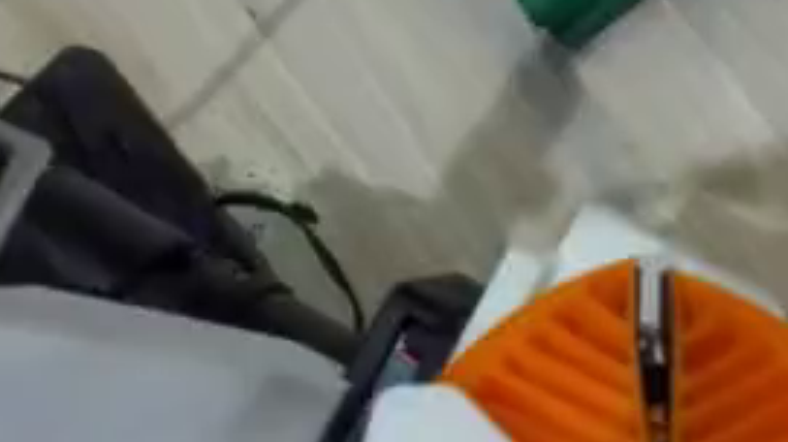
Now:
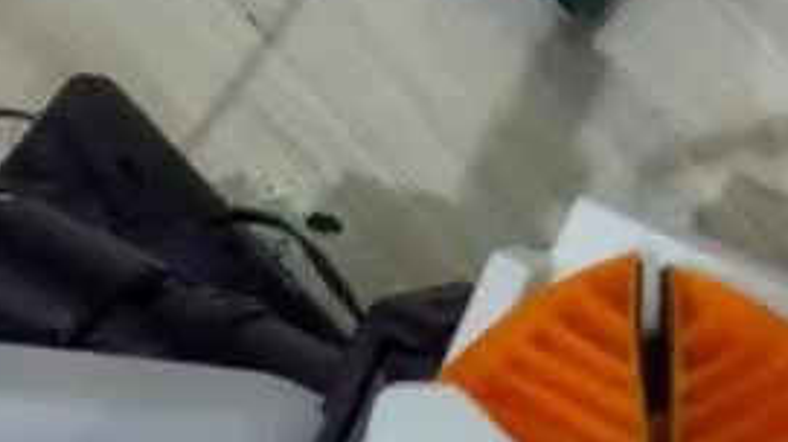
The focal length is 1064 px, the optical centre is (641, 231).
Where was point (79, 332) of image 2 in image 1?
[119, 292]
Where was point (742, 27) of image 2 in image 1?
[715, 75]
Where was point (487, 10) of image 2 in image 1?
[479, 32]
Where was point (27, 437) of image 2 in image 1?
[110, 383]
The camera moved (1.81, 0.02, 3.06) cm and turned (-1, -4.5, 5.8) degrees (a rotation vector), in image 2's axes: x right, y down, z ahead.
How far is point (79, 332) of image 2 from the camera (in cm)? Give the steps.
Match in image 1: (119, 292)
Lens distortion: small
Corrected for the turn = (119, 292) rotated by (1, 4.5, -5.8) degrees = (227, 318)
Shift in x = 227 − 79 = 148 px
Pixels from centre = 227 − 641 = -414 px
Depth = (focal length × move right − pixels from centre × move ahead) / shift = (1064 × 1.81 − (-414) × 3.06) / 148 = (1925.84 − (-1266.84)) / 148 = 3192.68 / 148 = 21.6 cm
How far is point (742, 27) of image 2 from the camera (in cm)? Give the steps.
Match in image 1: (715, 75)
Lens distortion: small
Corrected for the turn = (715, 75) rotated by (1, 4.5, -5.8) degrees = (782, 44)
Shift in x = 782 − 742 = 40 px
Pixels from centre = 782 − 641 = 141 px
Depth = (focal length × move right − pixels from centre × move ahead) / shift = (1064 × 1.81 − 141 × 3.06) / 40 = (1925.84 − 431.46) / 40 = 1494.38 / 40 = 37.4 cm
